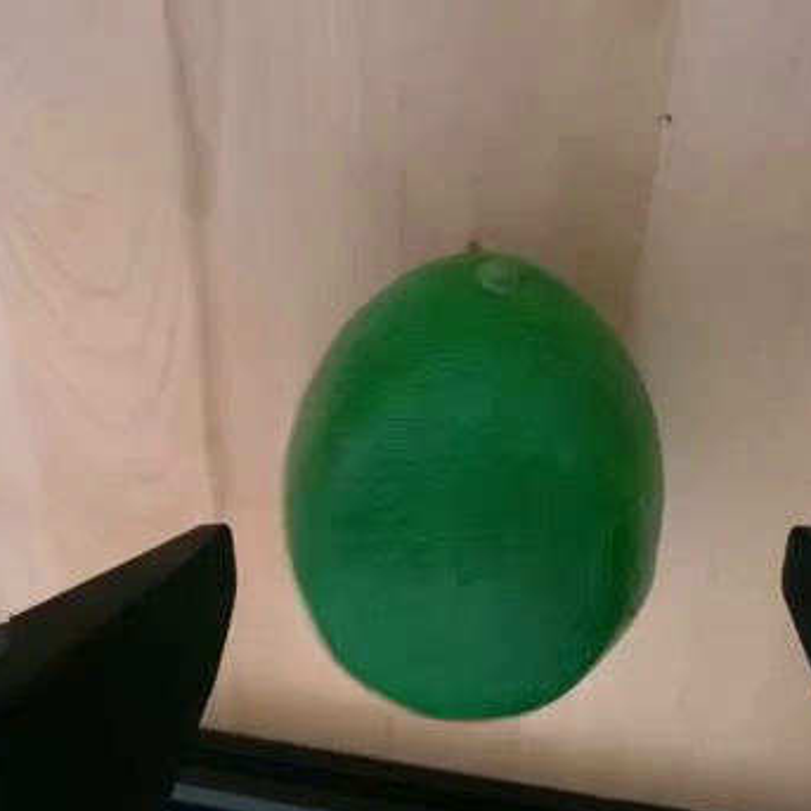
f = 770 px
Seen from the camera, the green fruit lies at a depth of 109 mm.
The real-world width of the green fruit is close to 59 mm.
